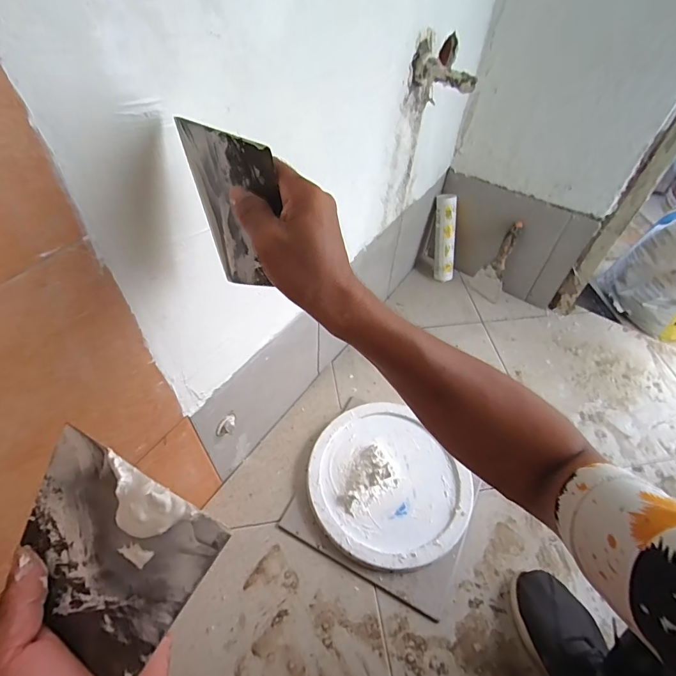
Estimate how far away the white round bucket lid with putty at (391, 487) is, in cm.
74.3
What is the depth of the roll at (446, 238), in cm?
105.8
